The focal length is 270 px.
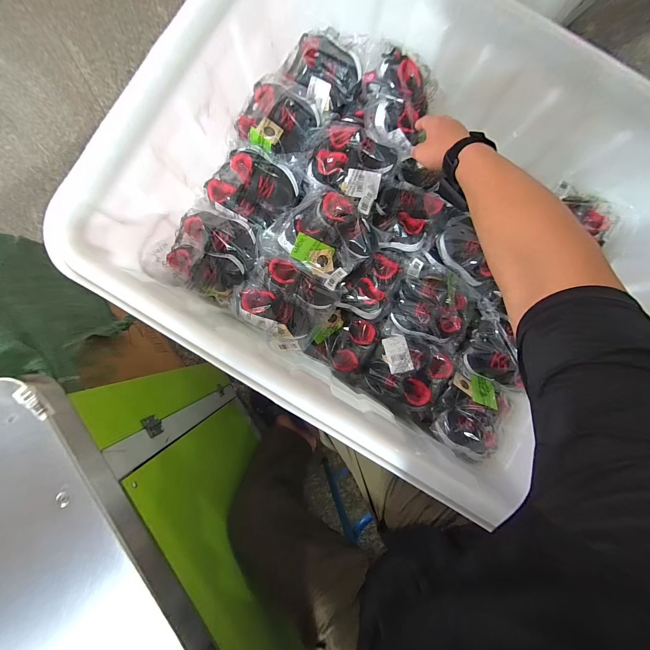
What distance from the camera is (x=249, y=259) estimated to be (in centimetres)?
57.8

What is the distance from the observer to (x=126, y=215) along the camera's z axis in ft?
1.611

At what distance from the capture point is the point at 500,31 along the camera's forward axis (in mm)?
465

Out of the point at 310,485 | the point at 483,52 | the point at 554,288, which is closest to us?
the point at 554,288

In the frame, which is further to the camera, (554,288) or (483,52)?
(483,52)

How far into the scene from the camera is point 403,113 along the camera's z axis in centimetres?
52.5

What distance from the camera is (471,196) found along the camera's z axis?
0.352 metres

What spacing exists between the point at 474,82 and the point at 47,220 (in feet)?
2.576

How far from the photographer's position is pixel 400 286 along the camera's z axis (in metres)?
0.638

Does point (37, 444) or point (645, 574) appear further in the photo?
point (37, 444)

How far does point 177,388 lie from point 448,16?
37.69 inches

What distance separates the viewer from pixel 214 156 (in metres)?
0.570

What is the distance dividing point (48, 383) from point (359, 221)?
56.0 cm

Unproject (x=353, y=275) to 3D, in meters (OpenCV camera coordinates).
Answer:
(0.063, -0.109, 0.604)

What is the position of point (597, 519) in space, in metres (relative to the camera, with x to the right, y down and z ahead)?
(0.155, 0.111, 0.157)

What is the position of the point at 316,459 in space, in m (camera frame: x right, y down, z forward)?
(-0.032, 0.523, 1.072)

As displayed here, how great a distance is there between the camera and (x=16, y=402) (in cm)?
34.8

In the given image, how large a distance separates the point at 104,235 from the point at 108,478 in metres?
0.384

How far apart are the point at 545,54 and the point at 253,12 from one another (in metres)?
0.507

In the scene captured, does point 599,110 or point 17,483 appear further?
point 599,110

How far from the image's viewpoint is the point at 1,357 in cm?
47.2

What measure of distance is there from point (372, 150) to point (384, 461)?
0.578 metres

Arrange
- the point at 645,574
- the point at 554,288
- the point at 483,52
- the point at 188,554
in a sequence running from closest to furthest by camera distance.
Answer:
the point at 645,574 < the point at 554,288 < the point at 188,554 < the point at 483,52
